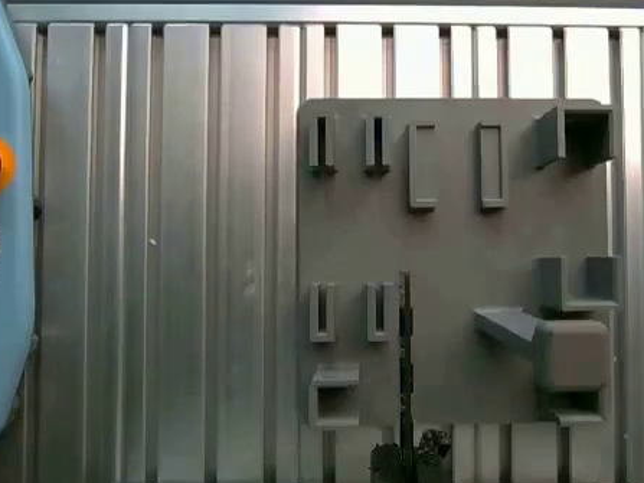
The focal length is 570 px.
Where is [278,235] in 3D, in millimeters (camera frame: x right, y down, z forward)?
(-28, -4, 387)

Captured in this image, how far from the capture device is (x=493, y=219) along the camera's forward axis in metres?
0.373

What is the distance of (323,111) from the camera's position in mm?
380

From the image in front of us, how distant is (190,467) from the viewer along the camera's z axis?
389 millimetres

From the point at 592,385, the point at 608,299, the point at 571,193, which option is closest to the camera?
the point at 592,385

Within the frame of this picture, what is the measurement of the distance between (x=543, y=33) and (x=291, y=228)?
0.219 meters

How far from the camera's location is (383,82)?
38.5cm

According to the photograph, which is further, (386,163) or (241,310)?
(241,310)

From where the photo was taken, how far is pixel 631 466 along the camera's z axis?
0.370 metres

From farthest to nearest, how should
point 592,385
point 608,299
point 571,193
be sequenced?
point 571,193, point 608,299, point 592,385

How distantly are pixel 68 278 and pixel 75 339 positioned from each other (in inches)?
1.60

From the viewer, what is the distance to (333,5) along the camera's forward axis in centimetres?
38.8

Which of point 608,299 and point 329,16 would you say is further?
point 329,16

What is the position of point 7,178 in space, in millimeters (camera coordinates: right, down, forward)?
(-191, -39, 362)

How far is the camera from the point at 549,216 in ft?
1.217

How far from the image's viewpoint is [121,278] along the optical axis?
39.3 centimetres

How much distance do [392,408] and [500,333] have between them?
0.103 metres

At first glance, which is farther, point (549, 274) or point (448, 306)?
point (448, 306)

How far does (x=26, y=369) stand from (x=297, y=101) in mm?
255

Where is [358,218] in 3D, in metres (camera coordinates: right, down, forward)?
(0.024, -0.015, 0.379)

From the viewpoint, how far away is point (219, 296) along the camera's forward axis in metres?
0.389

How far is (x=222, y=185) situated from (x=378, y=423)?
189 millimetres

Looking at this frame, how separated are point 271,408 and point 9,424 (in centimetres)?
17.4
